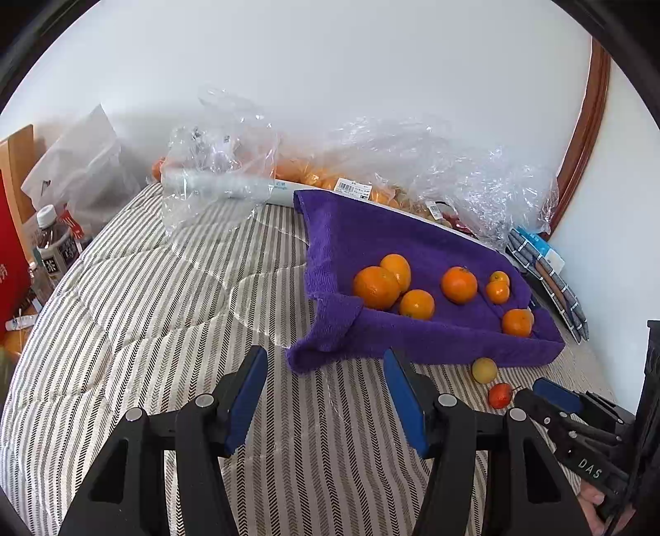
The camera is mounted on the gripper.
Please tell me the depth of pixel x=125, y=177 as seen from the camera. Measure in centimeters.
about 31.7 centimeters
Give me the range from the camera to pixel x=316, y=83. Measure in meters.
about 0.337 meters
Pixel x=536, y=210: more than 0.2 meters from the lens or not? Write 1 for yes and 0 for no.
1
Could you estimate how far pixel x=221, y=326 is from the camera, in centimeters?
about 16.8 centimeters
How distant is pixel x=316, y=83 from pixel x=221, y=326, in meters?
about 0.419 meters
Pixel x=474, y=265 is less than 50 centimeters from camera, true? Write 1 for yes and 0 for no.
1
